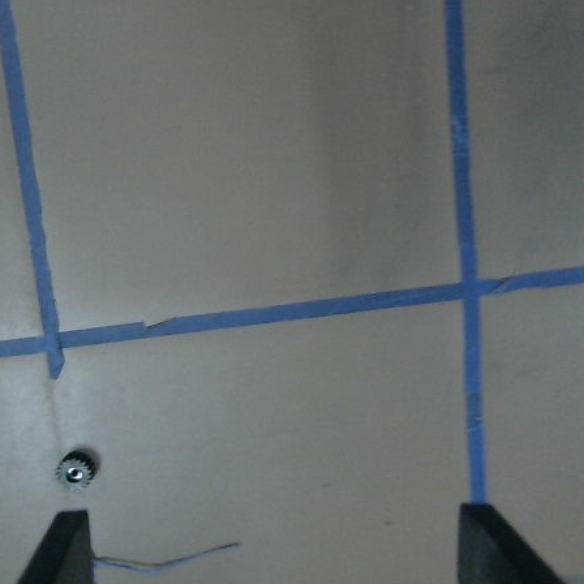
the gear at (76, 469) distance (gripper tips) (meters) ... 0.235
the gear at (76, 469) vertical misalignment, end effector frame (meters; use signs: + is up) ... -0.067
